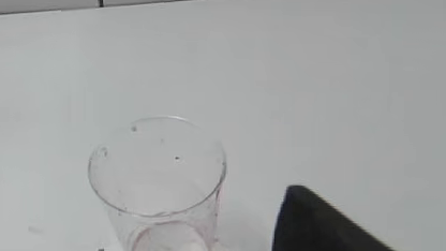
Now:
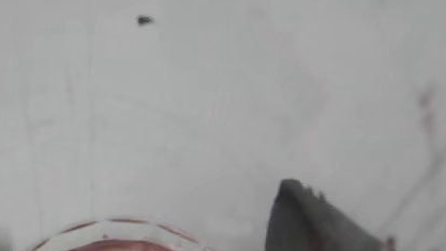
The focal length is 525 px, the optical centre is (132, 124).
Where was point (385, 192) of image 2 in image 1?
[271, 214]
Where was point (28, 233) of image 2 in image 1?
[144, 213]
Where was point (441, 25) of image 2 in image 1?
[326, 148]
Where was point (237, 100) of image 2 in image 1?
[228, 173]
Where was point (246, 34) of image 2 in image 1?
[239, 145]
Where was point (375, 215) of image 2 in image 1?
[265, 221]
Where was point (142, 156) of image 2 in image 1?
[187, 191]
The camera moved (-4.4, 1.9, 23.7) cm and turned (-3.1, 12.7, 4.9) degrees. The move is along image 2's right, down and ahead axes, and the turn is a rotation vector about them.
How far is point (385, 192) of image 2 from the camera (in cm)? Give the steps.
Same point in image 1: (271, 214)
Lens distortion: small
Without the rotation = (271, 214) rotated by (3.1, -12.7, -4.9) degrees = (157, 176)
Parallax in x = 157 - 385 = -228 px
Pixels from centre = 157 - 132 = 25 px
Depth = (focal length * move right - pixels from centre * move ahead) / parallax = (525 * (-4.4) - 25 * 23.7) / (-228) = (-2310 - 592.5) / (-228) = -2902.5 / (-228) = 12.7 cm
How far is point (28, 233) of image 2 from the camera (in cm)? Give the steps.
Same point in image 1: (144, 213)
Lens distortion: small
Without the rotation = (144, 213) rotated by (3.1, -12.7, -4.9) degrees = (33, 189)
Parallax in y = 189 - 233 = -44 px
Pixels from centre = 189 - 124 = 65 px
Depth = (focal length * move down - pixels from centre * move ahead) / parallax = (525 * 1.9 - 65 * 23.7) / (-44) = (997.5 - 1540.5) / (-44) = -543 / (-44) = 12.3 cm
